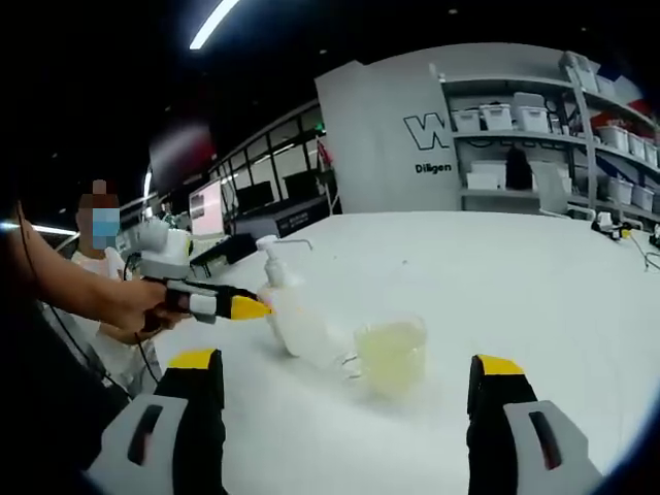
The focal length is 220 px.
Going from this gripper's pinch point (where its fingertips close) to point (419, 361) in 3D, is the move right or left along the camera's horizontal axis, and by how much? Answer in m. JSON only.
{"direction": "right", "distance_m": 0.080}

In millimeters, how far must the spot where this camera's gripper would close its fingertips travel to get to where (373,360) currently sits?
112

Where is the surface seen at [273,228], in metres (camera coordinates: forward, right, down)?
(2.461, -0.777, -0.320)

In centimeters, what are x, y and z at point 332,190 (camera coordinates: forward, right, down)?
(301.9, -10.9, -93.4)

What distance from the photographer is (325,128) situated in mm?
2779

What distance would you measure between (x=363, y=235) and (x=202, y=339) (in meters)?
0.682

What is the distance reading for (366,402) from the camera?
0.231m

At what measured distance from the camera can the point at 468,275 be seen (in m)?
0.441

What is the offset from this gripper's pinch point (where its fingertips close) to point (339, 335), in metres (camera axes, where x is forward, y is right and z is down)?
(0.239, -0.012, 0.085)

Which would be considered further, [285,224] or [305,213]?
[305,213]

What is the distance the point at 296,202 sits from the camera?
291.5cm

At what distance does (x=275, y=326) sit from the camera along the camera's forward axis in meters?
0.316

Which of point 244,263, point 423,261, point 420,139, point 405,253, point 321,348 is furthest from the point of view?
point 420,139

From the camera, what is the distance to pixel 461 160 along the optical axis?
7.006ft

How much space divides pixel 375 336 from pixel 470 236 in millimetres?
583

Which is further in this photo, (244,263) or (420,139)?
(420,139)

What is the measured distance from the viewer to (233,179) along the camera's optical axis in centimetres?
454.7

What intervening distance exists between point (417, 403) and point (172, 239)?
0.360 meters

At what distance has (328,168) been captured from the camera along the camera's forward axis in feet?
9.258

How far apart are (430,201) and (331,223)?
1893 mm

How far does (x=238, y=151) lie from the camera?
4275 mm

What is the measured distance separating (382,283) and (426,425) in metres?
0.351

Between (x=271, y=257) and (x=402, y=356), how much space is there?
8.51 inches

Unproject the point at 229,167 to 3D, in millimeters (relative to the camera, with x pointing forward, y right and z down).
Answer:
(4569, -2727, -2173)

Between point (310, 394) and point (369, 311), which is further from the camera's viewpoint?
point (369, 311)

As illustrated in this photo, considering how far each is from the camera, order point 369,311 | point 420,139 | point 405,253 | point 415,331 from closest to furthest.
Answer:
1. point 415,331
2. point 369,311
3. point 405,253
4. point 420,139

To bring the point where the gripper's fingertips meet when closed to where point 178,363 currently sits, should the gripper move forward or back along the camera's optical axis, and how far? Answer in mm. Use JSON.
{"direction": "back", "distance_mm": 56}
